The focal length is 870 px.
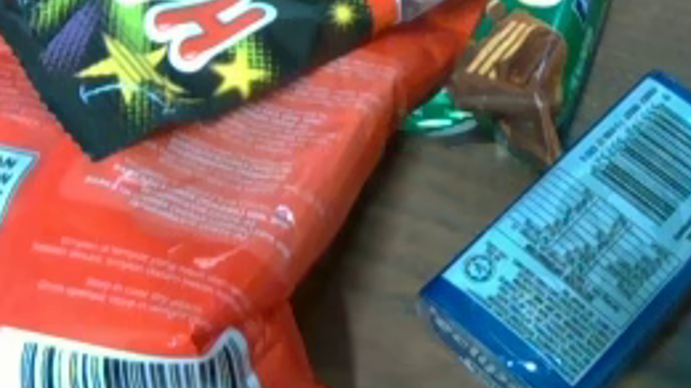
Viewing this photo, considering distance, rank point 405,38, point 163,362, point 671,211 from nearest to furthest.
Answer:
point 163,362 < point 671,211 < point 405,38

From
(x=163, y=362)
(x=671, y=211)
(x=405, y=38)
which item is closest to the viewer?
(x=163, y=362)

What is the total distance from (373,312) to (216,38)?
67 mm

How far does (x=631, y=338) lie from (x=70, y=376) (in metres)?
0.099

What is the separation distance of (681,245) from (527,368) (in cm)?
4.1

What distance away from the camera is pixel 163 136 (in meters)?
0.174

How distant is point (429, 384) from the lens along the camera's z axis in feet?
0.602

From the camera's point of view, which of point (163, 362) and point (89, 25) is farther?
point (89, 25)

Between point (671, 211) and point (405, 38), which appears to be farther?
point (405, 38)

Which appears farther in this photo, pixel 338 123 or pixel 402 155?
pixel 402 155

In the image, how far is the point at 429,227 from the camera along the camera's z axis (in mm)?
201

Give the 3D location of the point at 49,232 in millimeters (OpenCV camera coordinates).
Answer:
(-50, 7, 161)

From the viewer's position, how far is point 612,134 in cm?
18.1

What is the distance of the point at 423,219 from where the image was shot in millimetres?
203

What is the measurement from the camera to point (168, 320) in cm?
15.1

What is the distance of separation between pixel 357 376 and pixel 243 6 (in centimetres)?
8.2

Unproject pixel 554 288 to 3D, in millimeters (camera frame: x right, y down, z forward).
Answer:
(41, 19, 166)

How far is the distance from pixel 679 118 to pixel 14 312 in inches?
5.27

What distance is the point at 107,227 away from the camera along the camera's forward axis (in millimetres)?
160

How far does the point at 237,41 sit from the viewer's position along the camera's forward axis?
185 millimetres

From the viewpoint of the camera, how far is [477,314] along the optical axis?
0.544 feet

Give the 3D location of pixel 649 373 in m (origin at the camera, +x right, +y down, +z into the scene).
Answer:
(0.065, 0.039, 0.176)

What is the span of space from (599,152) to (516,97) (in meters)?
0.024
